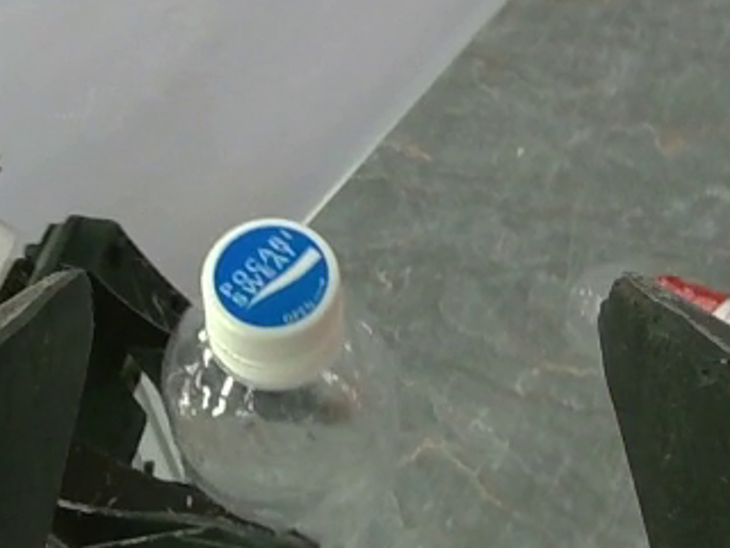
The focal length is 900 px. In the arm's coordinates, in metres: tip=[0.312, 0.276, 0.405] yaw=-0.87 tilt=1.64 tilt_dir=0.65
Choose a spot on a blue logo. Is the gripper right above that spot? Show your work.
Blue logo: at (272, 275)
Where the gripper would land: below the picture
Gap right in the picture ≈ -0.030 m
Gap up in the picture ≈ 0.027 m
Picture right, in the arm's axes = (cos(yaw), sin(yaw)) = (cos(-0.87), sin(-0.87)) = (0.645, -0.764)
Picture up, in the arm's axes = (-sin(yaw), cos(yaw)) = (0.764, 0.645)
Move = gap right × picture right + gap up × picture up = -0.030 × (0.645, -0.764) + 0.027 × (0.764, 0.645) = (0.001, 0.040) m
Goal = tip + move = (0.312, 0.276) + (0.001, 0.040) = (0.313, 0.316) m
Distance to move = √(0.001² + 0.040²) = 0.040 m
Lined up (within 0.02 m)? 0.040 ≥ 0.02, so no
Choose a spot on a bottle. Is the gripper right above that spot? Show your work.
Bottle: at (277, 373)
Where the gripper would land: below the picture
Gap right in the picture ≈ -0.041 m
Gap up in the picture ≈ 0.015 m
Picture right, in the arm's axes = (cos(yaw), sin(yaw)) = (cos(-0.87), sin(-0.87)) = (0.645, -0.764)
Picture up, in the arm's axes = (-sin(yaw), cos(yaw)) = (0.764, 0.645)
Move = gap right × picture right + gap up × picture up = -0.041 × (0.645, -0.764) + 0.015 × (0.764, 0.645) = (-0.015, 0.041) m
Goal = tip + move = (0.312, 0.276) + (-0.015, 0.041) = (0.297, 0.317) m
Distance to move = √((-0.015)² + 0.041²) = 0.044 m
Lined up (within 0.02 m)? 0.044 ≥ 0.02, so no
